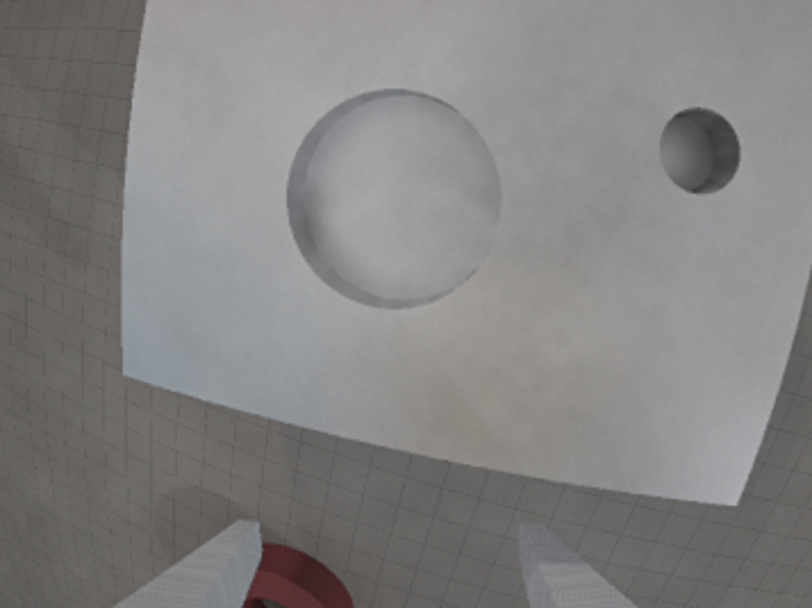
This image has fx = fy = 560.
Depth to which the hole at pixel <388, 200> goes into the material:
0.3 in
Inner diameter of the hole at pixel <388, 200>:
1.6 in
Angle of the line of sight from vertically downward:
18°
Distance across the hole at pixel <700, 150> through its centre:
0.6 in
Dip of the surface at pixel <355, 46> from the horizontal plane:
0°
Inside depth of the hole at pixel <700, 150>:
0.6 in
